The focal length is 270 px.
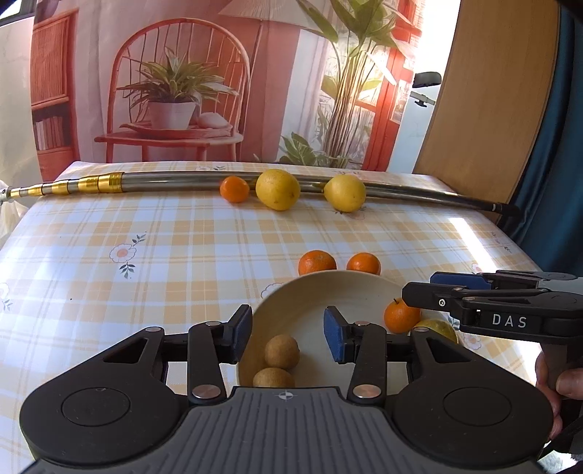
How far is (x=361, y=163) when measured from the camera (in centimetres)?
84.6

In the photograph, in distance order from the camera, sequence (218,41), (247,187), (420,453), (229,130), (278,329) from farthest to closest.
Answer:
1. (229,130)
2. (218,41)
3. (247,187)
4. (278,329)
5. (420,453)

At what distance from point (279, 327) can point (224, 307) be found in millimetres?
54

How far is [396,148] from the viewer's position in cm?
88.1

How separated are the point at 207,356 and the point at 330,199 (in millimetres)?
336

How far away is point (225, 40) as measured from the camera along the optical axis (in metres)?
0.553

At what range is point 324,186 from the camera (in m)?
0.417

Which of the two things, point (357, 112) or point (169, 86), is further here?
point (357, 112)

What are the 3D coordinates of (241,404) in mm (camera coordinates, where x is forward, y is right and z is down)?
(56, -10, 37)

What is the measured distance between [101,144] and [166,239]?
25.17 inches

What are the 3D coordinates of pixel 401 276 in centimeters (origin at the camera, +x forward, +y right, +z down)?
(30.4, 13.8, 3.5)

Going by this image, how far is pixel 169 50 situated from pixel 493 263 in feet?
2.868

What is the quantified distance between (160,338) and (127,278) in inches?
7.21

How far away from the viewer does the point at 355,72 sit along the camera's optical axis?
2.168 ft

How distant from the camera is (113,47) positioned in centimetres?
47.7

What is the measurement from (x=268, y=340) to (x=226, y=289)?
0.076 metres

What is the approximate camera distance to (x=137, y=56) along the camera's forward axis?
20.49 inches

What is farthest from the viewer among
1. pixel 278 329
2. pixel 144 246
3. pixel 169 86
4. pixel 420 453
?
pixel 169 86

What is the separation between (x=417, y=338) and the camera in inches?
3.38

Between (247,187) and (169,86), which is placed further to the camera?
(169,86)

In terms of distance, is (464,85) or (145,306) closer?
(145,306)

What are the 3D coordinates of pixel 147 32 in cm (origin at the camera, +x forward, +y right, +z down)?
(48.2, -36.8, -56.5)

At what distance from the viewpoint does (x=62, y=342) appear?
6.28 inches
